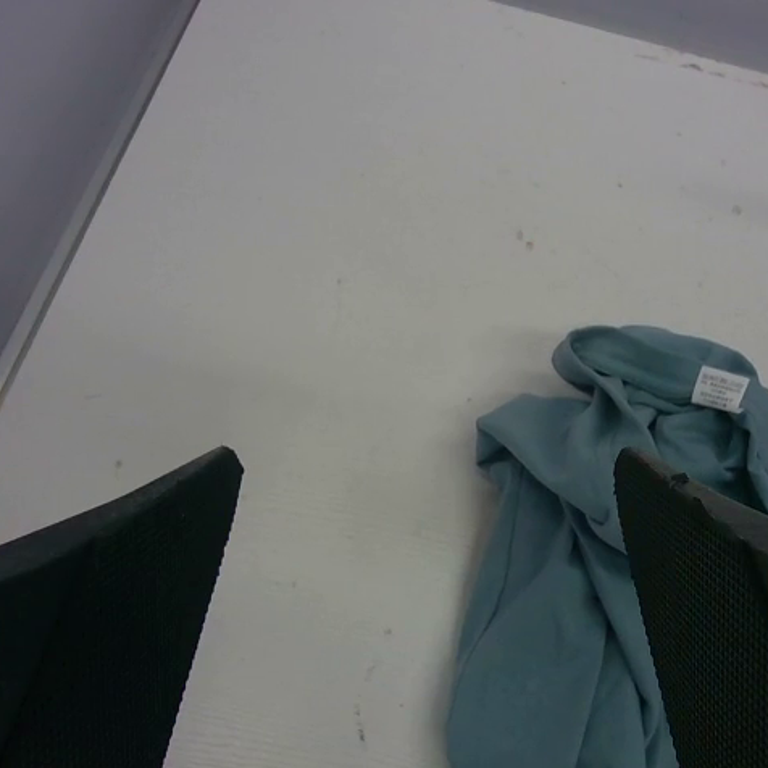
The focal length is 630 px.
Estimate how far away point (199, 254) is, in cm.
43.7
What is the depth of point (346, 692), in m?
0.355
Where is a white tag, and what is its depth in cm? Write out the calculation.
Position in the image: (718, 388)
Edge pixels: (695, 383), (741, 396)
Size in the image = sqrt((741 - 695)^2 + (396 - 383)^2) = 48 px
Real size: about 2.4 cm
Distance from the camera = focal length * real size / size in the image = 630 * 2.4 / 48 = 31.5 cm
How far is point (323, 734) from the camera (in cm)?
34.7
